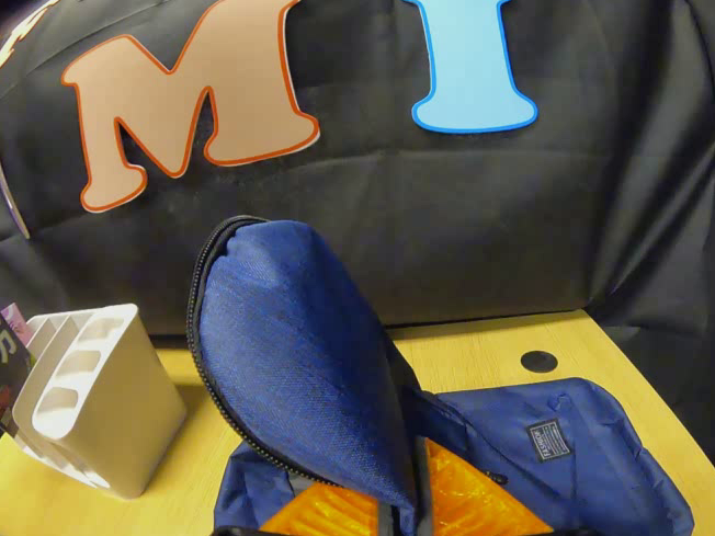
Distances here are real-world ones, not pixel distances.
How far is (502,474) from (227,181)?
485mm

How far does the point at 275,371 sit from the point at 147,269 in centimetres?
51.5

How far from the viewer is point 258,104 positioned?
381 millimetres

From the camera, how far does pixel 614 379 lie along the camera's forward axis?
1.161 ft

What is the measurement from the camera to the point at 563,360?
42.2 cm

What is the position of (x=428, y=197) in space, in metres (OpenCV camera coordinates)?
(0.089, -0.104, 0.439)

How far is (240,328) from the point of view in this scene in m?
0.106

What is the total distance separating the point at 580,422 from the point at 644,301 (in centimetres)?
37.2

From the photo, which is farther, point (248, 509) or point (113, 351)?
point (113, 351)

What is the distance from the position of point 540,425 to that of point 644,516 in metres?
0.154

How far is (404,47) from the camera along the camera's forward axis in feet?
1.142

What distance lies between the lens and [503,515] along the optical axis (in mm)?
70

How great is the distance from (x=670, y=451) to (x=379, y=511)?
1.237ft

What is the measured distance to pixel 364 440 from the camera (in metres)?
0.093

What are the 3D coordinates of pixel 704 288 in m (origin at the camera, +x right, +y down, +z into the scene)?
(0.587, 0.022, 0.379)

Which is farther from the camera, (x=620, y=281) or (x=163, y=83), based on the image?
(x=620, y=281)

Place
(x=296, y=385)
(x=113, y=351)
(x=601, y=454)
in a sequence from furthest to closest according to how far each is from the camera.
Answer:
(x=113, y=351)
(x=601, y=454)
(x=296, y=385)

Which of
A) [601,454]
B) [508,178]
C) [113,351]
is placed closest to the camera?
[601,454]

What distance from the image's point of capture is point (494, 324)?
546 mm

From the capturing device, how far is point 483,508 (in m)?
0.075

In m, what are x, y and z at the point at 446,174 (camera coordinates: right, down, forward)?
(0.110, -0.137, 0.424)

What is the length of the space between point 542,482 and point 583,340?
322 mm

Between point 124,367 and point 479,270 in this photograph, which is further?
point 479,270
